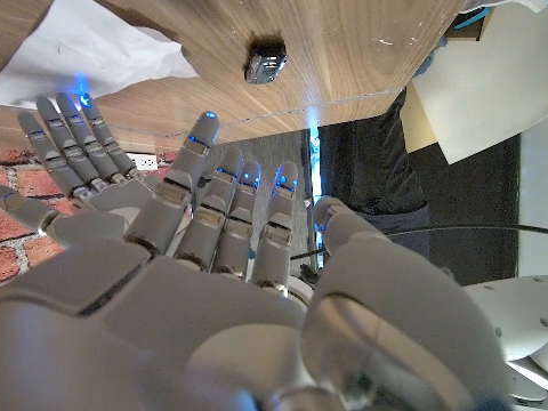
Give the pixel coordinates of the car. 266,61
